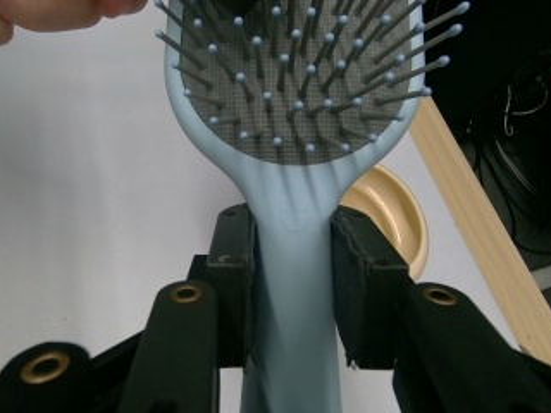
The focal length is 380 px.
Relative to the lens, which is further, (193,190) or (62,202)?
(193,190)

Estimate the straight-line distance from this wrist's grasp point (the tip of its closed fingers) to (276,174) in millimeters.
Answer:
31

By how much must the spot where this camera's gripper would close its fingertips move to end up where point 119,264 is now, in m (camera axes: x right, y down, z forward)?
(-0.116, 0.036, 0.153)

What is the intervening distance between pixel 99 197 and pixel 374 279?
26.4 centimetres

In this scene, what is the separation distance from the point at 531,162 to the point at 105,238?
1732mm

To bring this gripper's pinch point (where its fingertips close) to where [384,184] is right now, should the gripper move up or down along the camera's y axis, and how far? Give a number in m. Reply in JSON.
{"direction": "up", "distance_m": 0.021}

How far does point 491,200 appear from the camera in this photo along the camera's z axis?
1.494m

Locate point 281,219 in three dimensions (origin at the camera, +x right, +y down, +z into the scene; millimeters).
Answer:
(1, 3, 85)

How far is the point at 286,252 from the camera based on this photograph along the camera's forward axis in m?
0.084

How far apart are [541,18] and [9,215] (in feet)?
4.526

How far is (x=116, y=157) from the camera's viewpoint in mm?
301

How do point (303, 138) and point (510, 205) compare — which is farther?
point (510, 205)

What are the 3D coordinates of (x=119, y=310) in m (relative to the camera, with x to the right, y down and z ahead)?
(-0.108, 0.072, 0.253)

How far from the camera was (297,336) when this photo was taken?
0.081 m

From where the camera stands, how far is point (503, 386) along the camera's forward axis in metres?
0.047

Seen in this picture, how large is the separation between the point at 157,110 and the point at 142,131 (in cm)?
2.8

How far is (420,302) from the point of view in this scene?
6.6cm

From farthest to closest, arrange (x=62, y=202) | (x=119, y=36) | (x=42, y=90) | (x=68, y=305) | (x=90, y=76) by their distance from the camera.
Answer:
(x=119, y=36), (x=90, y=76), (x=42, y=90), (x=62, y=202), (x=68, y=305)

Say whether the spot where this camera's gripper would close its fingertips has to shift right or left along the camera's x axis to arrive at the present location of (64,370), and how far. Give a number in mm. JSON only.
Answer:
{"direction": "left", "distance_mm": 32}

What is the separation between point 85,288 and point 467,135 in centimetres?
159.9

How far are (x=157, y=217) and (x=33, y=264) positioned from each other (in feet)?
0.298

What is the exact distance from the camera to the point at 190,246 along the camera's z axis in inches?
11.43

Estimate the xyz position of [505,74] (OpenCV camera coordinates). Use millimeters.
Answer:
(724, -417, 1223)

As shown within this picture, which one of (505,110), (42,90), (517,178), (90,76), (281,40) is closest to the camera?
(281,40)

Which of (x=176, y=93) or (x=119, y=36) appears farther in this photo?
(x=119, y=36)

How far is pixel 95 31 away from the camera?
1.145 feet

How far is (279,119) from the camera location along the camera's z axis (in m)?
0.084
